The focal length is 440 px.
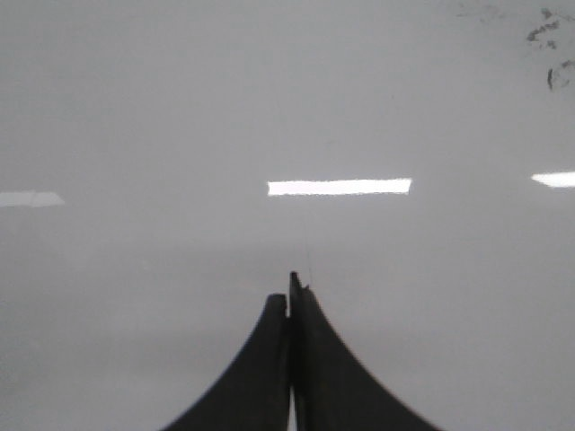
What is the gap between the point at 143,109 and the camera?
1.057ft

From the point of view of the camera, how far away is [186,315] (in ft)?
1.044

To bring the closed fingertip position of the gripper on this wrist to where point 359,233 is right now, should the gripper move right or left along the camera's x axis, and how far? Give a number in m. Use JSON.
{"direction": "right", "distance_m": 0.050}

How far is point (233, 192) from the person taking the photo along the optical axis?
1.037 feet

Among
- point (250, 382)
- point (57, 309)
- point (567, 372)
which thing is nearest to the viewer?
point (250, 382)

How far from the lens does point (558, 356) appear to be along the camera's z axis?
0.305 meters

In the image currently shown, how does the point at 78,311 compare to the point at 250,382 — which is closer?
the point at 250,382

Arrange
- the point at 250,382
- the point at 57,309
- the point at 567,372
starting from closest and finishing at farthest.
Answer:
the point at 250,382 < the point at 567,372 < the point at 57,309

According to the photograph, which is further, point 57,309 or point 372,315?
point 57,309

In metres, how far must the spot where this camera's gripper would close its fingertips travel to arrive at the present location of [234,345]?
0.212

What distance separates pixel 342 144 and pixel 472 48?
0.372 feet

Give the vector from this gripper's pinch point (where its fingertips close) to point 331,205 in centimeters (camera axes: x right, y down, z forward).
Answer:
(3.0, -3.2, 19.6)

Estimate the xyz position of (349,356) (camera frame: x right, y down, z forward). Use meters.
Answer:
(0.012, 0.028, 0.083)

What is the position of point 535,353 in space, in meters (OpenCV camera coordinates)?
(0.171, 0.101, 0.305)

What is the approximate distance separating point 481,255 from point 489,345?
0.062 meters

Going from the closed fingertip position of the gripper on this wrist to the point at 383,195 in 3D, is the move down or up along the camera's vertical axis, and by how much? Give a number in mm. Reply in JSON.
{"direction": "up", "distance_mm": 39}

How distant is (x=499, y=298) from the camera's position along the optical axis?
12.08 inches

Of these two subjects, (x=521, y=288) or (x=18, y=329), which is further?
(x=18, y=329)

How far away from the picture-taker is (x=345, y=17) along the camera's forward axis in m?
0.319

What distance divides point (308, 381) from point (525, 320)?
0.940 ft

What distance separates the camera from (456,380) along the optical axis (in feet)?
1.004

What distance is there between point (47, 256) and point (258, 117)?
0.619 ft

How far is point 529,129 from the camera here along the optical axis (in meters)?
0.311

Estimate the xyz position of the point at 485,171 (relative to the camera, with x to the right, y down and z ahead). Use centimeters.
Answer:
(14.0, -2.4, 31.0)

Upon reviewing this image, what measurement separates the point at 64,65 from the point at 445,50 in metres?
0.276

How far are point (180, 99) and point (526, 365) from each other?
30.5 cm

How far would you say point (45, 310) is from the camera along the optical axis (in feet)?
1.095
